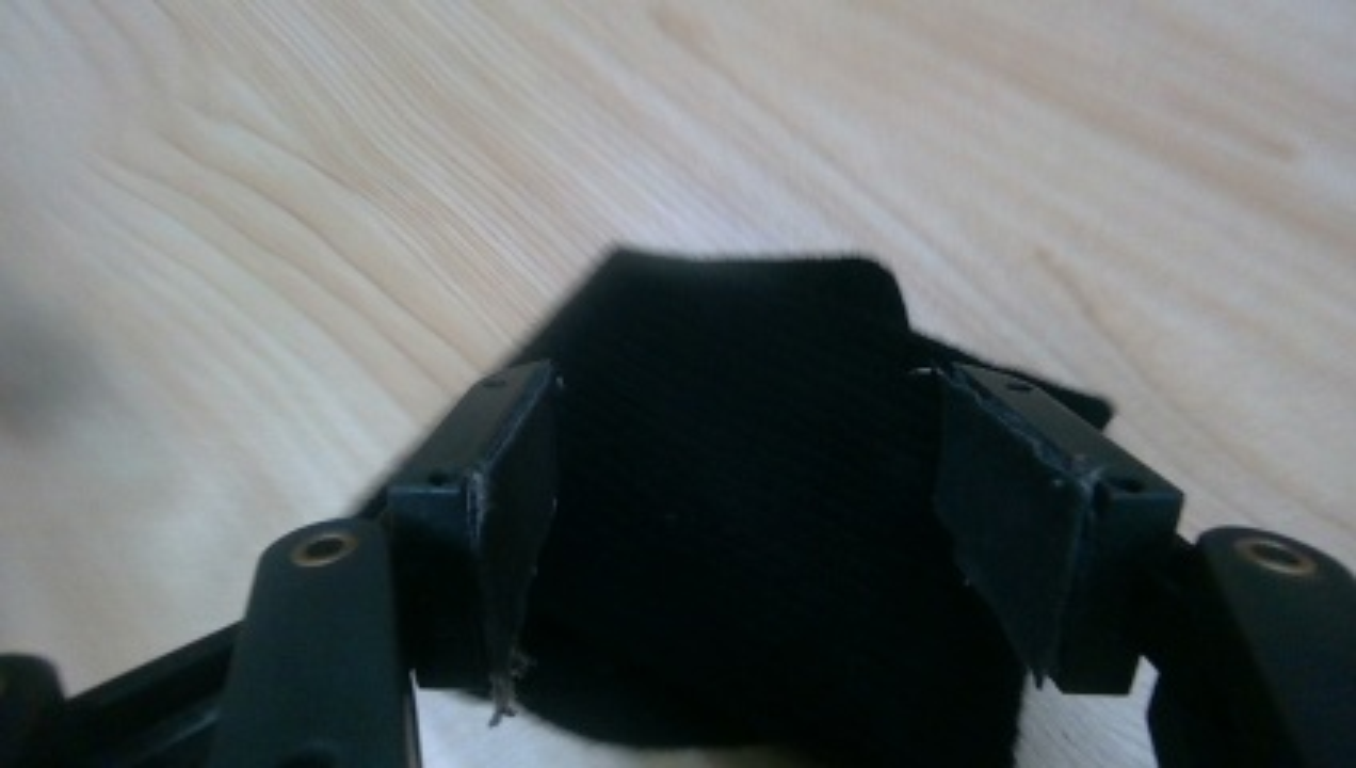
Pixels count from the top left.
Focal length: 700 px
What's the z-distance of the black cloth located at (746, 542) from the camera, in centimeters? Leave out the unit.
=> 12.5
